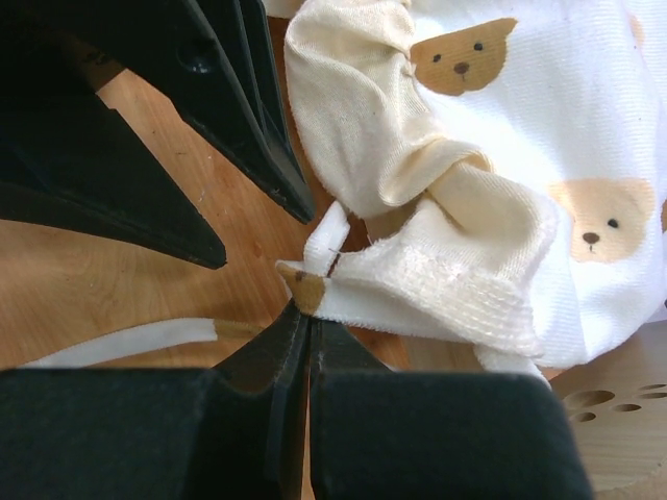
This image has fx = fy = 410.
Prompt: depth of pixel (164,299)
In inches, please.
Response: Depth: 7.9 inches.

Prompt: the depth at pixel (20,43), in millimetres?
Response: 91 millimetres.

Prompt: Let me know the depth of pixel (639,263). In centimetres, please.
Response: Looks like 14.3 centimetres.

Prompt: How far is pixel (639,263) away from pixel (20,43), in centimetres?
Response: Roughly 19.5 centimetres in a straight line.

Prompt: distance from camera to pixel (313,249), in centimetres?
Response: It's 14.1 centimetres away.

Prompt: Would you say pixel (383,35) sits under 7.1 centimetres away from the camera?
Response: No

